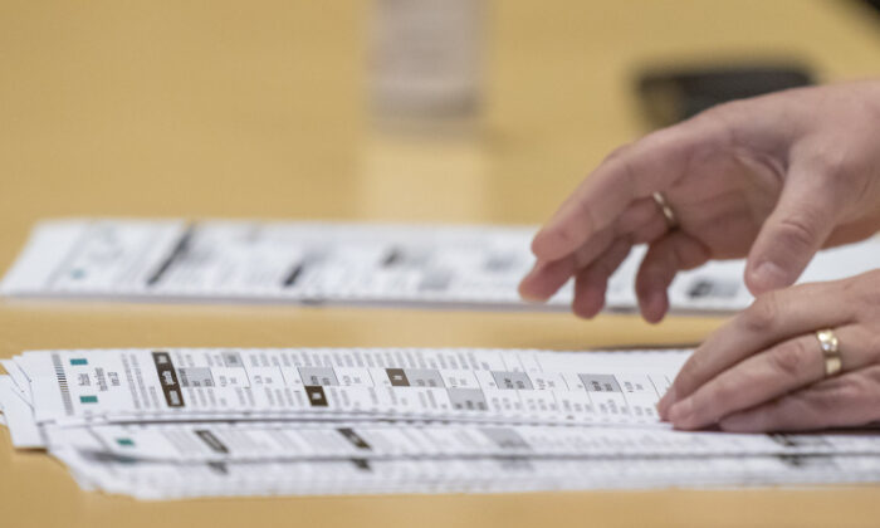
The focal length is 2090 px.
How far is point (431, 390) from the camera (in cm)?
116.7
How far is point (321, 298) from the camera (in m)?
1.353
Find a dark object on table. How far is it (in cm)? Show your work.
Location: (710, 88)
Edge pixels: (641, 99), (810, 73)
Size in the image = √((810 − 641)² + (99 − 73)²) = 171 px
Real size ≈ 14.0 cm
Distance = focal length × real size / size in the image = 2090 × 14.0 / 171 = 171.1 cm
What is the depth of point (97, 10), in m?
2.066
